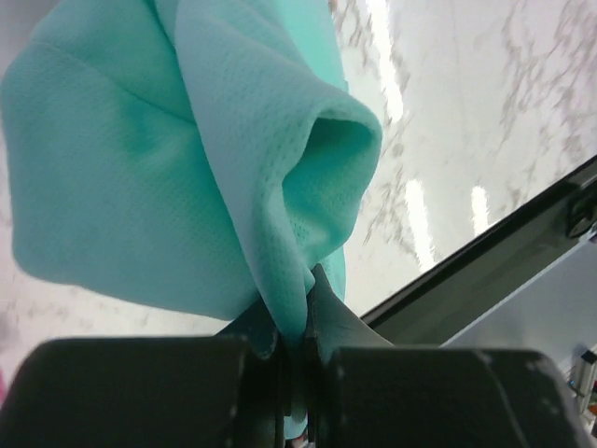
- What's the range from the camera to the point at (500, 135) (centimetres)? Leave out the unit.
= 38.7
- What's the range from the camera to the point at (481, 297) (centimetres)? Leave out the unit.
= 50.5
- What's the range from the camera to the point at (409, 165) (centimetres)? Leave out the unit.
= 34.9
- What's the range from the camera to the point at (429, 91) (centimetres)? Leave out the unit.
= 32.2
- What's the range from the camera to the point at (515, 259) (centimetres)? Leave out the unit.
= 50.2
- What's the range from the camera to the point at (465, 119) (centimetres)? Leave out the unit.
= 35.5
